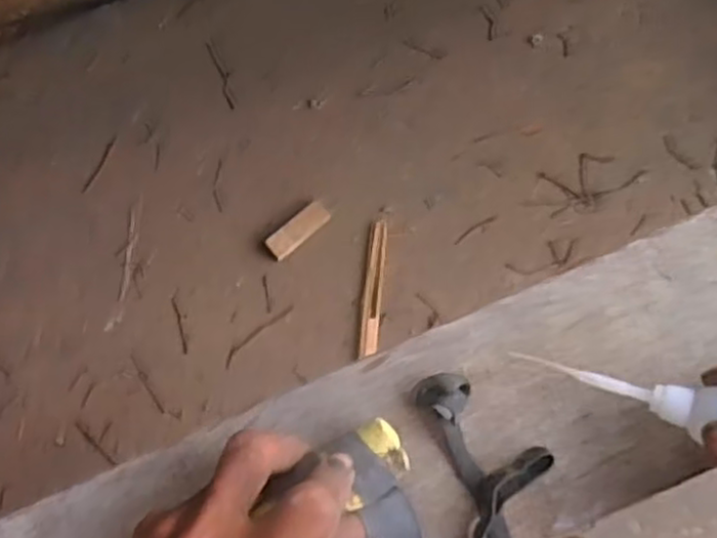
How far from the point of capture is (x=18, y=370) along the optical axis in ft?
3.78

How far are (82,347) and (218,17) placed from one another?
0.59m

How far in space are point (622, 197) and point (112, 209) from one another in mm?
824

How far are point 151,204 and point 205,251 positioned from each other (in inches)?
4.69

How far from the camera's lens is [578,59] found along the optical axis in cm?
125.4

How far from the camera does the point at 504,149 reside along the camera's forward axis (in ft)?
4.04

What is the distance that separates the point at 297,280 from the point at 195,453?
82.6cm

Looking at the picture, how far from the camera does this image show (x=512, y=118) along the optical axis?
1244 mm

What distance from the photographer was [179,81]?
1.21 metres

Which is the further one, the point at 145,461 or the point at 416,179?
the point at 416,179

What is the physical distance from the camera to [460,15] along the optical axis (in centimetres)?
125.3

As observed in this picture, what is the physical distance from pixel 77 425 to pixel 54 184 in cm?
38.9

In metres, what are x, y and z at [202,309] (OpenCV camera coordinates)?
(-0.251, 0.066, 1.187)

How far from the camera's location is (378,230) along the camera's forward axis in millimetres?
1205

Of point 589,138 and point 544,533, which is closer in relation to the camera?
point 544,533

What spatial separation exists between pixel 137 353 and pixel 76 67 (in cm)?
48.3

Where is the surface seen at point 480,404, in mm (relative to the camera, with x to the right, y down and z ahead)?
(61, 68, 386)

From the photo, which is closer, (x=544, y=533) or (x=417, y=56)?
(x=544, y=533)

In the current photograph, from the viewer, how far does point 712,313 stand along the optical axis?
0.39 meters

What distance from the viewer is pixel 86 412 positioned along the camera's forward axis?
1.15 metres

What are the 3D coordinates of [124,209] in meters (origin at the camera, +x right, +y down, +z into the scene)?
(-0.382, -0.097, 1.190)
